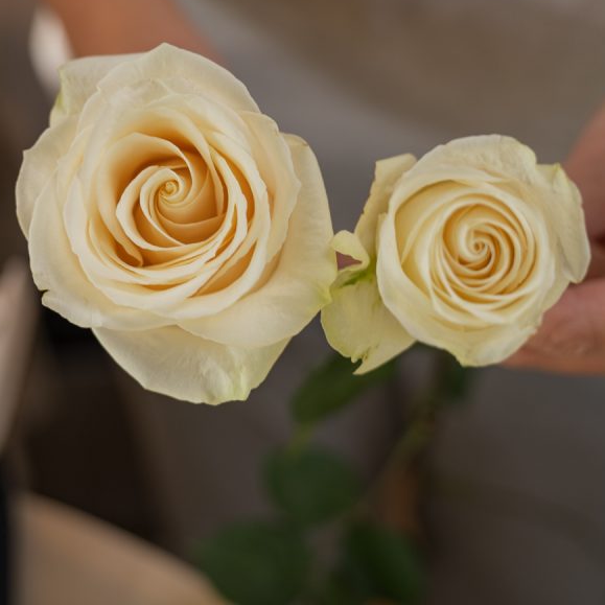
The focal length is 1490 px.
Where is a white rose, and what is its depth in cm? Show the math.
Pixel: (175, 223)
Opposite edges: (87, 60), (262, 378)
Size in the image = √((262 − 87)² + (378 − 60)²) = 363 px
Actual size ≈ 8.2 cm
Distance = focal length × actual size / size in the image = 1490 × 8.2 / 363 = 33.7 cm
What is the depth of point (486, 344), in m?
0.336
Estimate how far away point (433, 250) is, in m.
0.338
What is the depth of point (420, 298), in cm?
33.5
